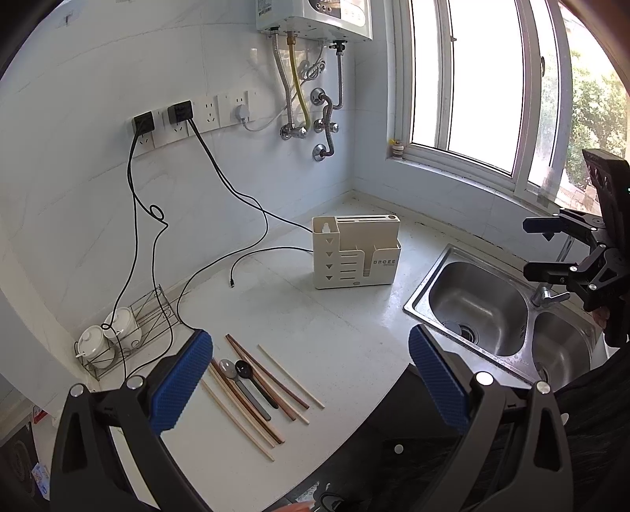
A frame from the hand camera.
### Is the cream utensil holder near <356, 252> narrow enough for a 10 centimetres grip?
no

### Does the double steel sink near <484, 303> have to shift right or left so it's in the horizontal middle of the photo?
left

### Relative to the cream utensil holder near <356, 252>, where is the double steel sink near <484, 303> along the camera's left/right, up/down and forward/back axes? Measure in cm.
50.0 centimetres to the right, 16.5 centimetres down, 12.8 centimetres forward

